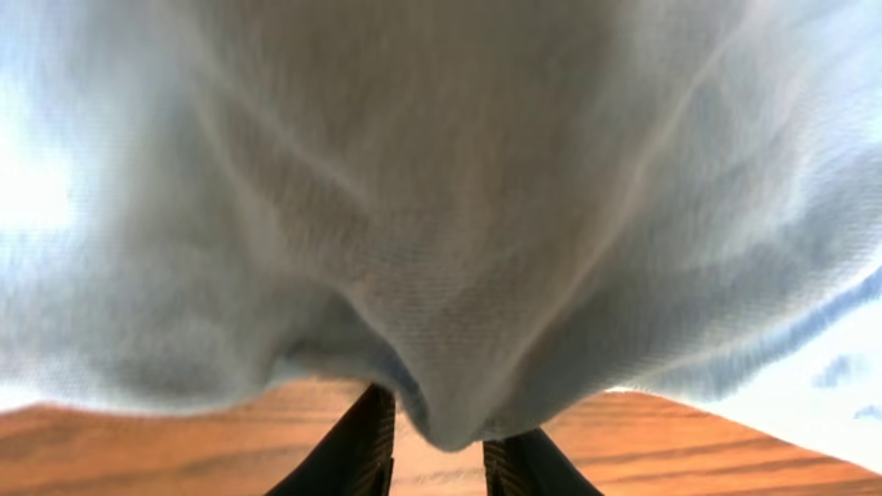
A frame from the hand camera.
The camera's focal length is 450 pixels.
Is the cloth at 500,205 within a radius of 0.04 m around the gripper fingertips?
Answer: No
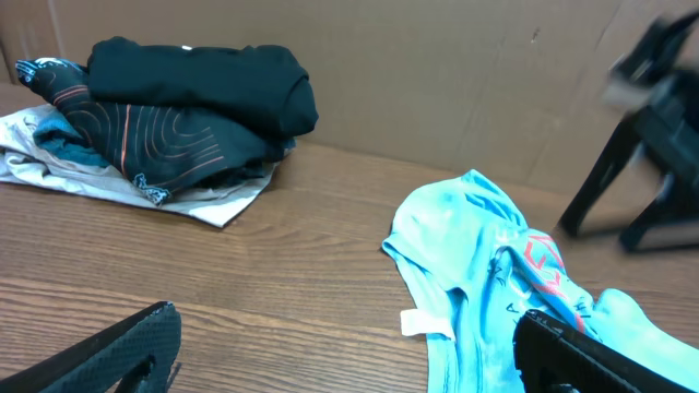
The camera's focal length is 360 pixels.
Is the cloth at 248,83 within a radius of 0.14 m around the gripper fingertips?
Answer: No
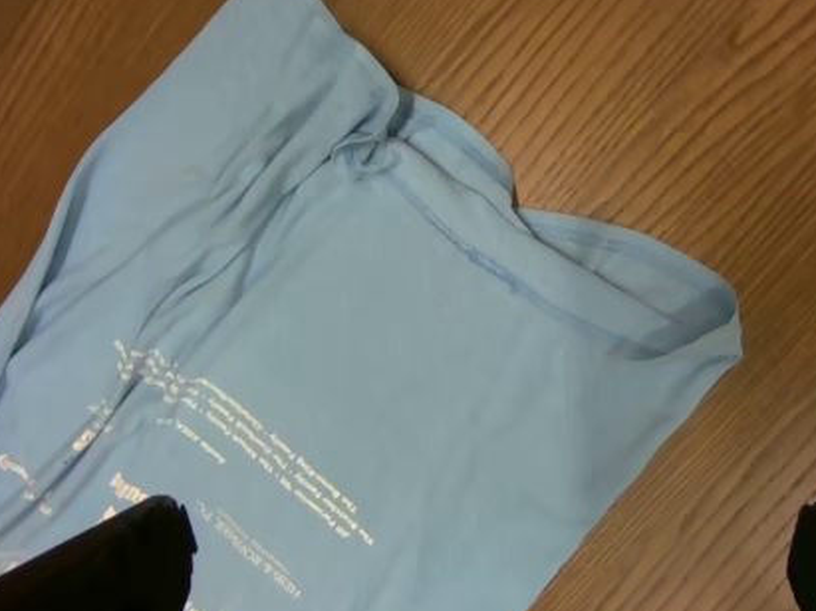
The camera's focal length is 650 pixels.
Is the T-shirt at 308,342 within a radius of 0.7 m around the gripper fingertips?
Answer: Yes
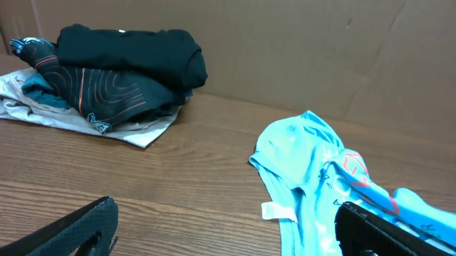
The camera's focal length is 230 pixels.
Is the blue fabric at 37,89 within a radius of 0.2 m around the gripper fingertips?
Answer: No
